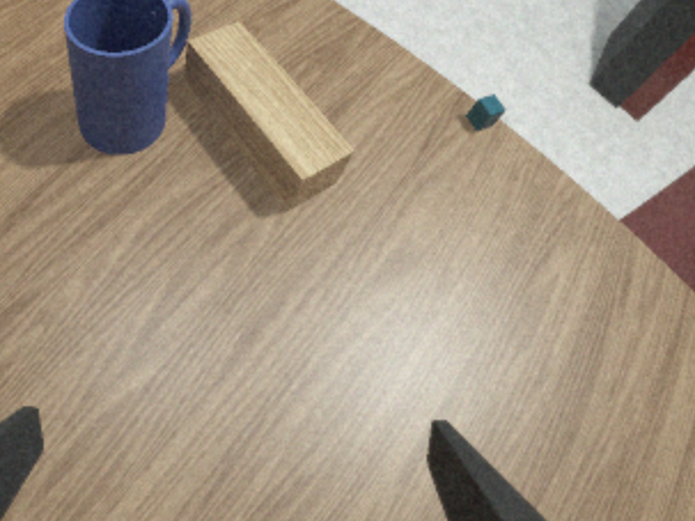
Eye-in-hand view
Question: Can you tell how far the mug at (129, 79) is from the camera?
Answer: about 32.6cm

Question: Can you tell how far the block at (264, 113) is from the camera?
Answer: about 39.6cm

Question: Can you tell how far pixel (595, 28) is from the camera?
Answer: about 233.2cm

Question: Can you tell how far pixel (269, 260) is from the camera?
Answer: about 40.6cm

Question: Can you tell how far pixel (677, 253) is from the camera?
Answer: about 128.4cm

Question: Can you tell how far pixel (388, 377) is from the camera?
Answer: about 40.0cm

